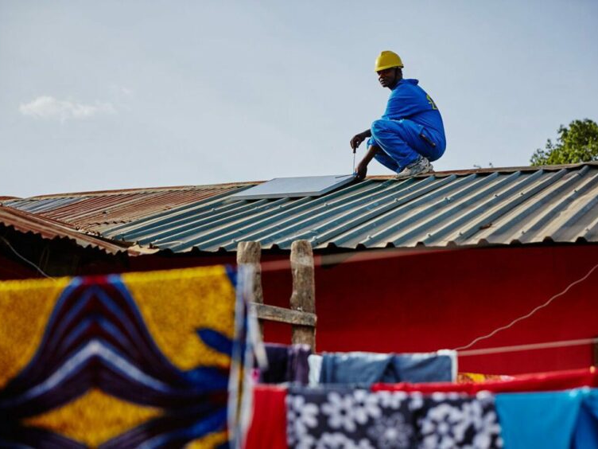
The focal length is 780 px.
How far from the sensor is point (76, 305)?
3.26 m

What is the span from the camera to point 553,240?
17.7ft

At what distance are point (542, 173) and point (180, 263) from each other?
12.2ft

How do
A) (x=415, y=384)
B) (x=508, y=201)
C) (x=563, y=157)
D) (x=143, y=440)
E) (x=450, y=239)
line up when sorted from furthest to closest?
1. (x=563, y=157)
2. (x=508, y=201)
3. (x=450, y=239)
4. (x=415, y=384)
5. (x=143, y=440)

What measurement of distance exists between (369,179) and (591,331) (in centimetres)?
354

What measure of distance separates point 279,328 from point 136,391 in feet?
11.8

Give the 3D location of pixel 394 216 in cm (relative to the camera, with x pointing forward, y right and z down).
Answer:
(686, 83, -7)

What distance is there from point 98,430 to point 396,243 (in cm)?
314

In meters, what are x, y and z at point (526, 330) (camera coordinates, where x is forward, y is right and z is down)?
(5.87, 1.71, 0.80)

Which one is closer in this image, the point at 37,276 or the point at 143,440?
the point at 143,440

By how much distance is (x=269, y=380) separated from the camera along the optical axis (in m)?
4.13

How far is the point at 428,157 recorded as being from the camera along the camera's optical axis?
852cm

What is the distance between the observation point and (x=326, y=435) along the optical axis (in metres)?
3.10

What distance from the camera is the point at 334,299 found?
21.4 ft

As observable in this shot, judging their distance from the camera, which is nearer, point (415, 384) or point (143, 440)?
point (143, 440)

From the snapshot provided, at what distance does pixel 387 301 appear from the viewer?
636 cm

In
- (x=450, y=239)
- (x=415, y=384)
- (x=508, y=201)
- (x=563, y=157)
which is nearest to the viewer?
(x=415, y=384)

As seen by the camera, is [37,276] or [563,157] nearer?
[37,276]

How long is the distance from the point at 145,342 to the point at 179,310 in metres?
0.20

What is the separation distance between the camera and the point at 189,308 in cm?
311

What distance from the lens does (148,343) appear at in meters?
3.16

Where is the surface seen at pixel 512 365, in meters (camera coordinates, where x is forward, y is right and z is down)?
(5.88, 1.61, 1.06)

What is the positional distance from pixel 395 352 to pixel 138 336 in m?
3.40
